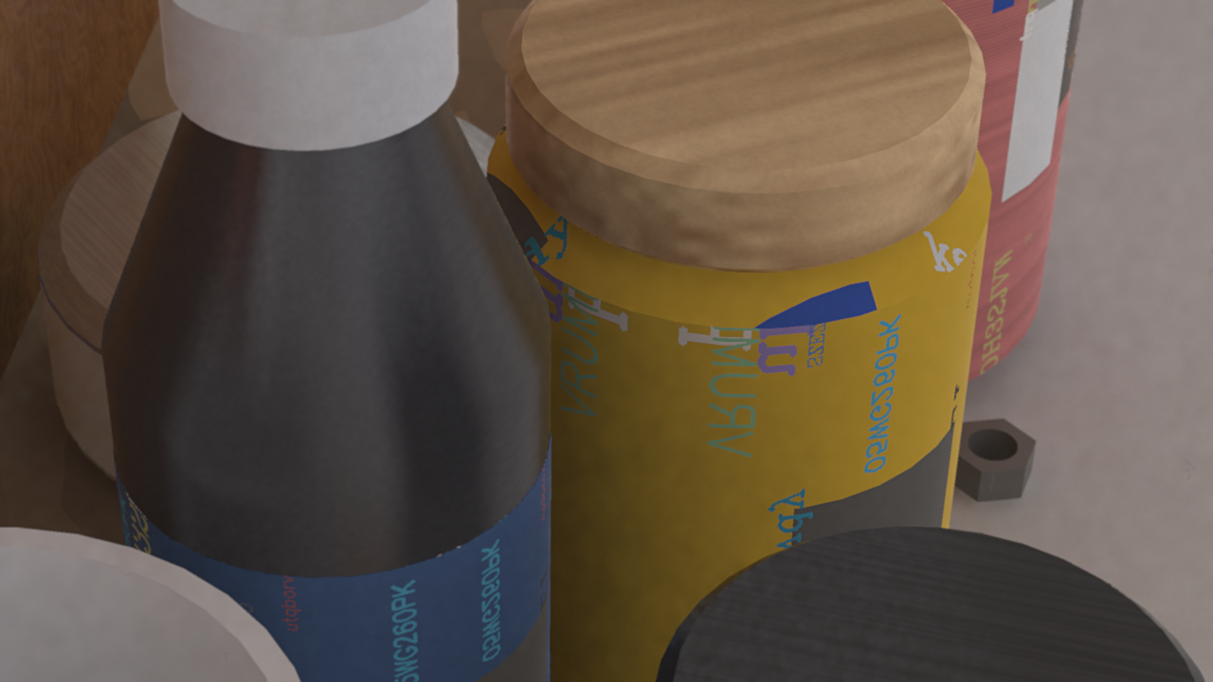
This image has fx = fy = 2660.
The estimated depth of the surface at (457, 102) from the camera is 52.7 cm.
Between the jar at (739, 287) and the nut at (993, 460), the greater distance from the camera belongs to the nut.
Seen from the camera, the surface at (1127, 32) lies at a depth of 55.6 cm.
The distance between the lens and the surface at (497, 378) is 28.3 cm.
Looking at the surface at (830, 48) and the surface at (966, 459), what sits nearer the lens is the surface at (830, 48).
